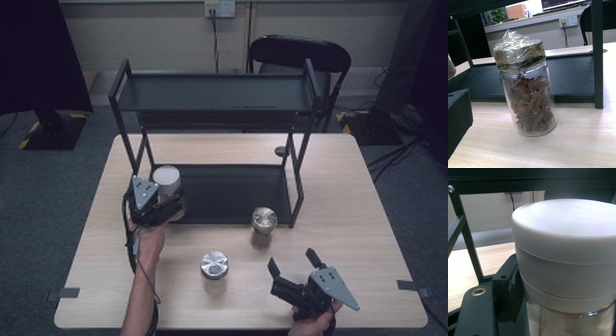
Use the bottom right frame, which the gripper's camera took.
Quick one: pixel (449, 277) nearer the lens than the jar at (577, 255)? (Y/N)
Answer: N
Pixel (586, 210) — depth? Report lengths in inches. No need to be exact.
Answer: About 3 inches.
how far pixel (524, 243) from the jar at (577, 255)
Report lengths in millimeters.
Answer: 22 millimeters or so.
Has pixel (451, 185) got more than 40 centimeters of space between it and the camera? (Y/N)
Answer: N
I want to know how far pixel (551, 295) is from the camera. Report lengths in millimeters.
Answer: Roughly 68 millimeters.
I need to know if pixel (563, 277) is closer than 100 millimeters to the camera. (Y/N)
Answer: Y
